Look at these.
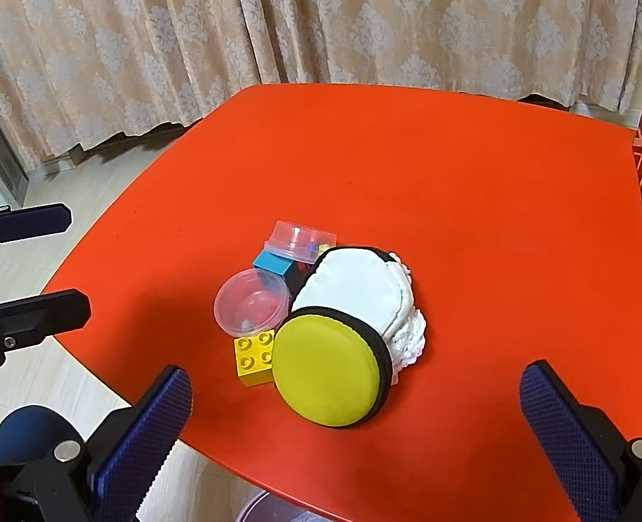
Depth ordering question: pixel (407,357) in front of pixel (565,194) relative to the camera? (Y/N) Y
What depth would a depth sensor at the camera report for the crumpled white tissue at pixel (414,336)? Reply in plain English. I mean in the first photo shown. The camera is 9.6 inches from the crumpled white tissue at pixel (414,336).
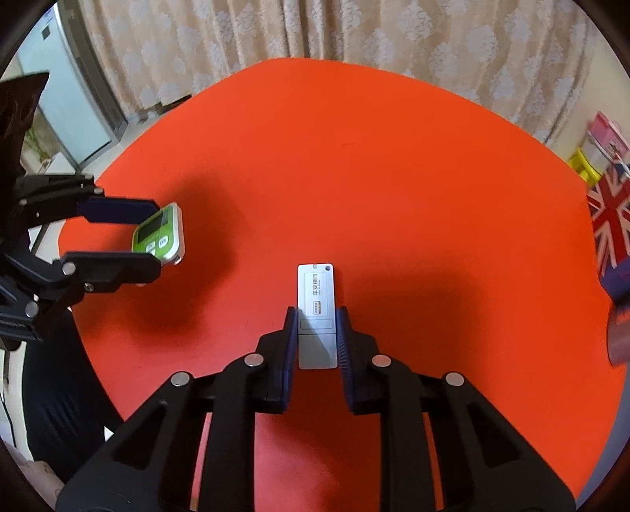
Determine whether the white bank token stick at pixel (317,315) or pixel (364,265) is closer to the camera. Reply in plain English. The white bank token stick at pixel (317,315) sits closer.
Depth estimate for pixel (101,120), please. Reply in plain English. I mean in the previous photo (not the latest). It's roughly 55.6 inches from the lens.
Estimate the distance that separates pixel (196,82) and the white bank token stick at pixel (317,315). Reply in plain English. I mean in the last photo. My estimate is 58.9 inches.
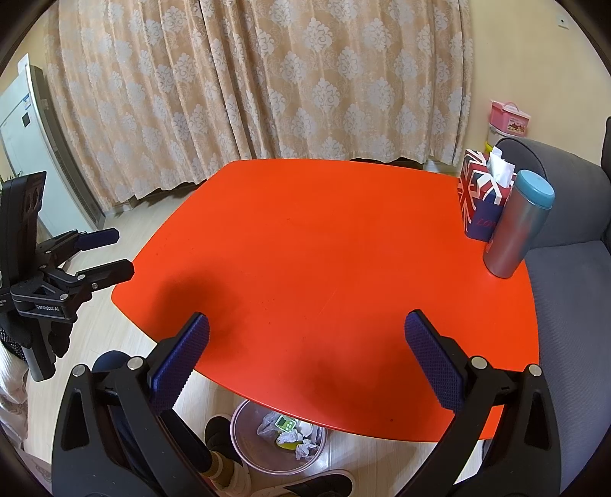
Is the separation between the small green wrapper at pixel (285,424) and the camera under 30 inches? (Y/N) Y
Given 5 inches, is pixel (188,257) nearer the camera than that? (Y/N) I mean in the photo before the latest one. N
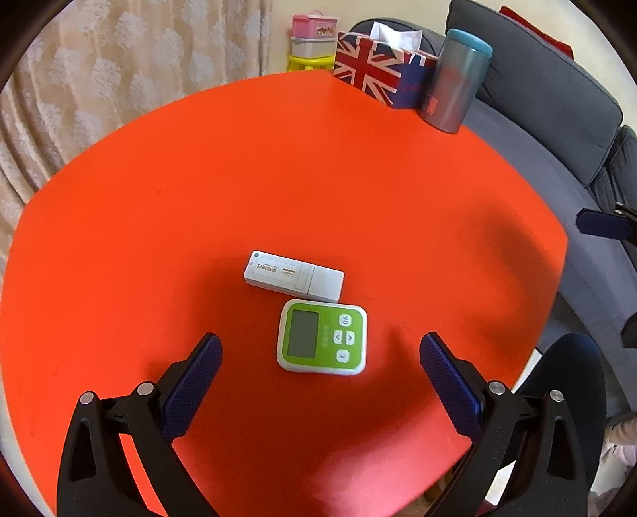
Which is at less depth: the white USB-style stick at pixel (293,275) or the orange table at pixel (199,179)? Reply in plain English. I'd say the white USB-style stick.
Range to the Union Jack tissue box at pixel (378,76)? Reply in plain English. Maybe 10.6 inches.
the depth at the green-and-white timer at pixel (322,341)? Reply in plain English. It's 4.9 inches away.
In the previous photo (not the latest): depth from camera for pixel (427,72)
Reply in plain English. Close to 30.8 inches.
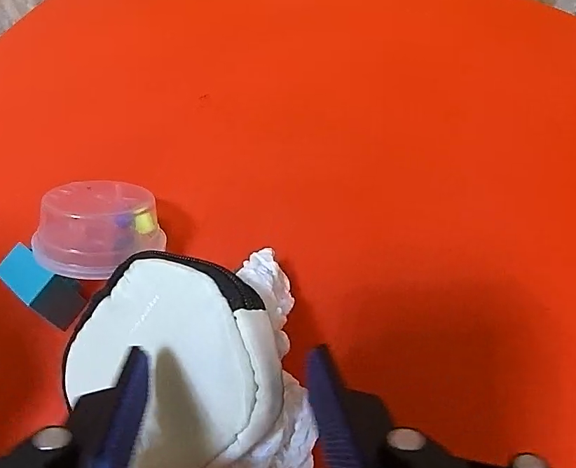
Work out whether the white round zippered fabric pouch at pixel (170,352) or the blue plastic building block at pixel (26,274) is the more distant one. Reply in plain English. The blue plastic building block is the more distant one.
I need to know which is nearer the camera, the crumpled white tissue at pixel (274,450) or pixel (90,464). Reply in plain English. Pixel (90,464), I think.
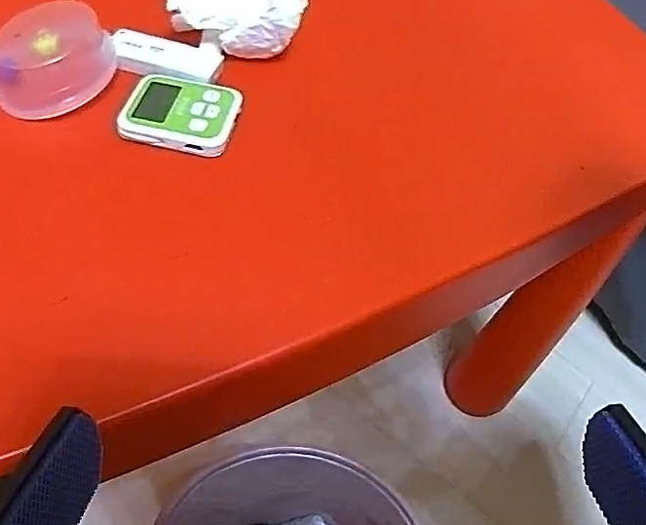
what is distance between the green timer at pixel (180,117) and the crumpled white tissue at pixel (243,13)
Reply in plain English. Straight line: 2.5 inches.
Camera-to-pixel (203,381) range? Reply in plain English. Close to 7.1 inches.
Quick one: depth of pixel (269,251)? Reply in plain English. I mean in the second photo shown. Its depth is about 6.2 inches.
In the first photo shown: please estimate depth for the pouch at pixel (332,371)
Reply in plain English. 8.6 inches or so.
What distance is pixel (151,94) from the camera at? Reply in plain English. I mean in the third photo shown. Roughly 36.2 inches from the viewpoint.
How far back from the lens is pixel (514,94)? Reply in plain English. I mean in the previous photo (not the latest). Pixel (514,94) sits about 9.5 inches away.
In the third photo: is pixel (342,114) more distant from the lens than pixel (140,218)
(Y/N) N
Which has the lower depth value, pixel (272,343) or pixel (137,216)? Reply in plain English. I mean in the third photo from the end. Looks like pixel (272,343).
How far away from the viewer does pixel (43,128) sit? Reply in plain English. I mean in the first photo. I'd say 57.6 inches.
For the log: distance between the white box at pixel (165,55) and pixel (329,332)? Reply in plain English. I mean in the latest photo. I get 6.0 inches.
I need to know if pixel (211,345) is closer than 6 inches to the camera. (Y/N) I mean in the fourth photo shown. Y
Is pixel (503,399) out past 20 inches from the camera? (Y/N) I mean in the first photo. N
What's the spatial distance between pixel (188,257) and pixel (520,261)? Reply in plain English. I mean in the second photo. About 10.0 inches, straight-line.
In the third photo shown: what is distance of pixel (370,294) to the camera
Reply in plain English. Around 11.6 inches.
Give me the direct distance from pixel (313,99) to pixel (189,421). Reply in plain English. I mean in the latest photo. Somewhere around 6.1 inches.
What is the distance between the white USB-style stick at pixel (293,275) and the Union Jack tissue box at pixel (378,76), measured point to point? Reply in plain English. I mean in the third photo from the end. Roughly 13.0 inches in a straight line.
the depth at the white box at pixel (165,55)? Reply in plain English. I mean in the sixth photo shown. Around 10.2 inches.
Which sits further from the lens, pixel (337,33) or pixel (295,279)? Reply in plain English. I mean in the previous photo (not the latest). Pixel (337,33) lies farther out.
